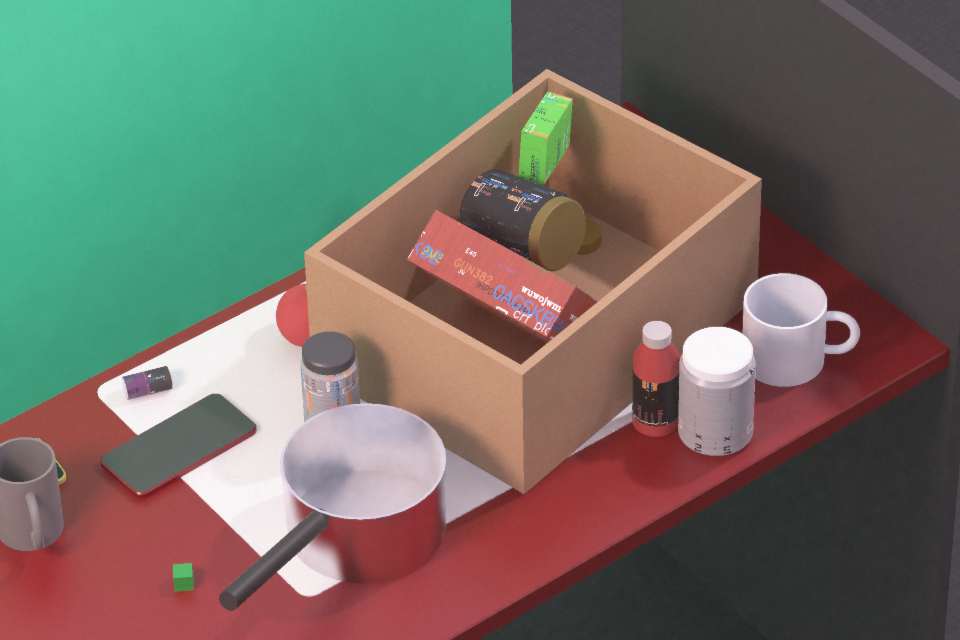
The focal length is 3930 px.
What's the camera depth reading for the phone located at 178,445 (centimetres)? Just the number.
417
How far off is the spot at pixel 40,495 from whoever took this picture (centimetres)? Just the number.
402
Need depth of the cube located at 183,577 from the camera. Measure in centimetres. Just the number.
401
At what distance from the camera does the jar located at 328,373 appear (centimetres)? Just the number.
409
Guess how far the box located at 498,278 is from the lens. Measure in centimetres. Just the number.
415
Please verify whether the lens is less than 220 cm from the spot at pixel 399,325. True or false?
false
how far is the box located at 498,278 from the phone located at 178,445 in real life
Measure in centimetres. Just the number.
38
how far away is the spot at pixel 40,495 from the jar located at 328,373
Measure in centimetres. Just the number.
32
